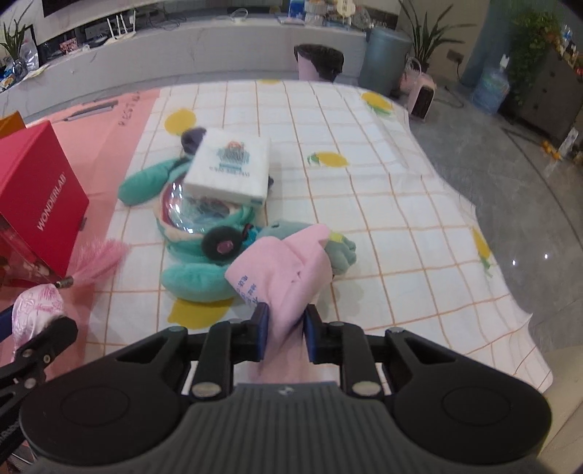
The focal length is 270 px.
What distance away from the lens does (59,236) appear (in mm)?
193

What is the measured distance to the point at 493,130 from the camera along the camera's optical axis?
1.388 m

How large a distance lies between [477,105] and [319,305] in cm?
236.6

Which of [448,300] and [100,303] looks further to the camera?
[448,300]

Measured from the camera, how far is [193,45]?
3.715 feet

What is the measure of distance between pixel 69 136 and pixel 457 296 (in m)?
0.568

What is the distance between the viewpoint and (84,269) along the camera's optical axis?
0.203m

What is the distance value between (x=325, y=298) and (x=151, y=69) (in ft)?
5.414

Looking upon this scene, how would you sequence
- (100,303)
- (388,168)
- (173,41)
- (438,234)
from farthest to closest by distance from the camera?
(173,41)
(388,168)
(438,234)
(100,303)

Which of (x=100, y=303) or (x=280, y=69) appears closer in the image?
(x=100, y=303)

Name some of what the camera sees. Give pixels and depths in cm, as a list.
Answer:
- teal plush [197, 277]: 19.0 cm
- pink cloth [288, 270]: 13.4 cm

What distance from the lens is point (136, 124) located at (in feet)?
1.067

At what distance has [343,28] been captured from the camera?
1193 mm

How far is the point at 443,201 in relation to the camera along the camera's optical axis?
11.31 inches

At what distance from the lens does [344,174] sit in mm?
294

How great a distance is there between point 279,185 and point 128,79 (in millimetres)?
1601

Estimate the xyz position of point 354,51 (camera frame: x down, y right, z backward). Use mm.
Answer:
(-1114, 384, -1249)

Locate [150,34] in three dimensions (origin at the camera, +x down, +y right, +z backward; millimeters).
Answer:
(-1160, -749, -1022)
